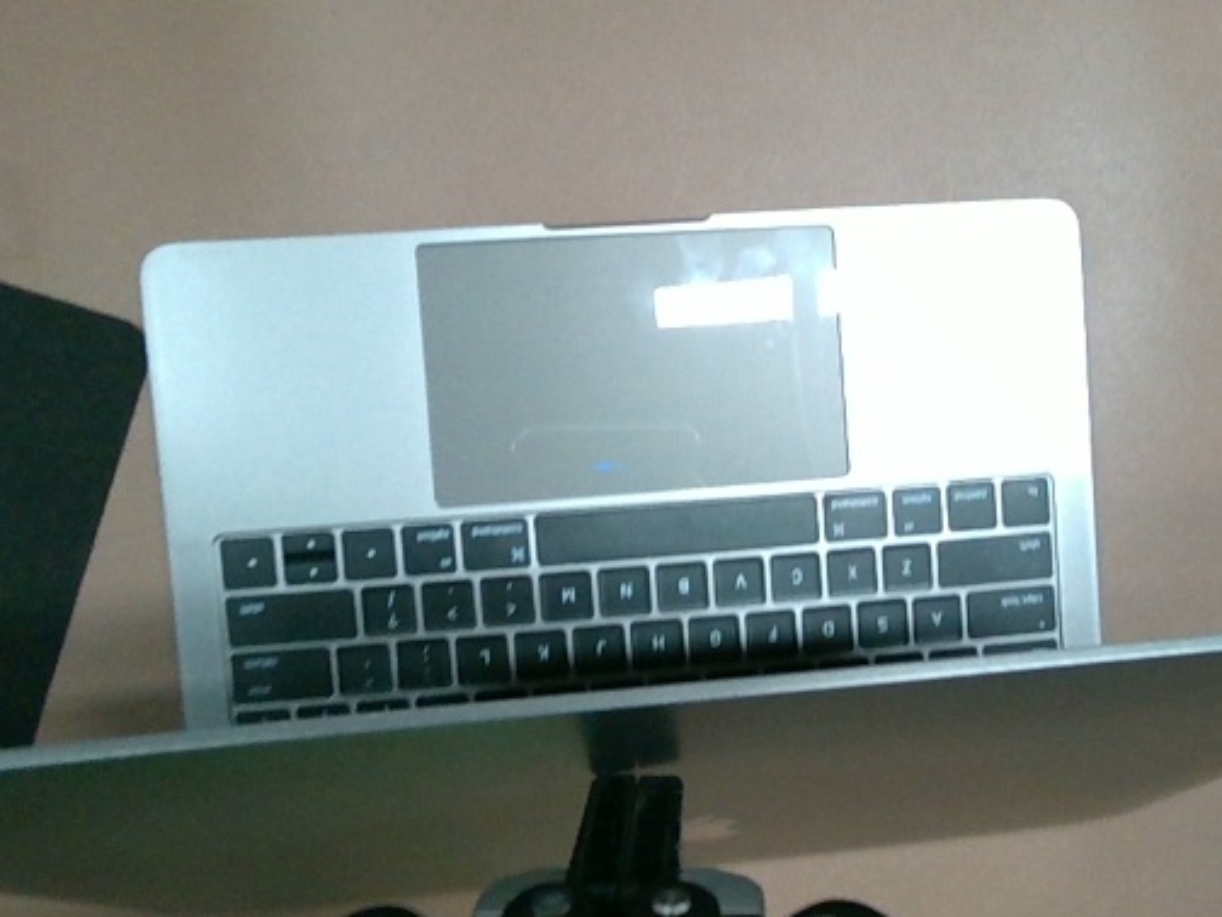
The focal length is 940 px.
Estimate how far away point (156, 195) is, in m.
0.297
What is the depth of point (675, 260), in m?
0.306
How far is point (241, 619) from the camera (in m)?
0.296
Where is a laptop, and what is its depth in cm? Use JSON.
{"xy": [507, 462], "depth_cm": 30.2}
